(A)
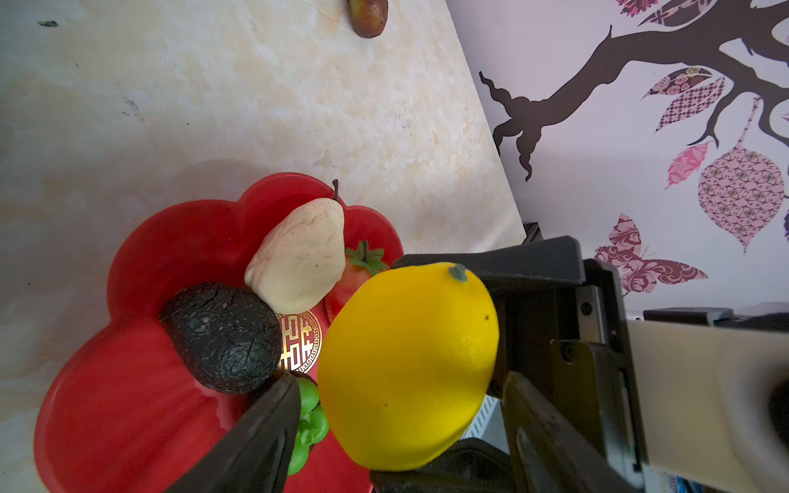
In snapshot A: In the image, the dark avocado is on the left.
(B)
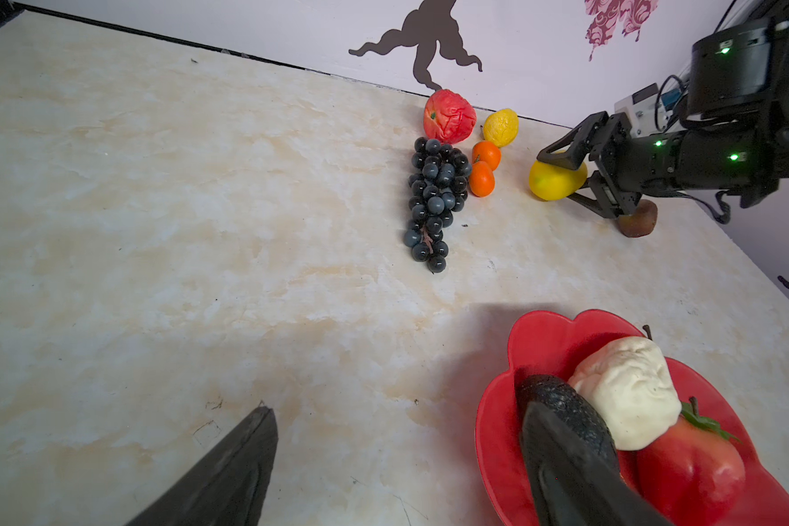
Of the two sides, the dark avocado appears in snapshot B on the right.
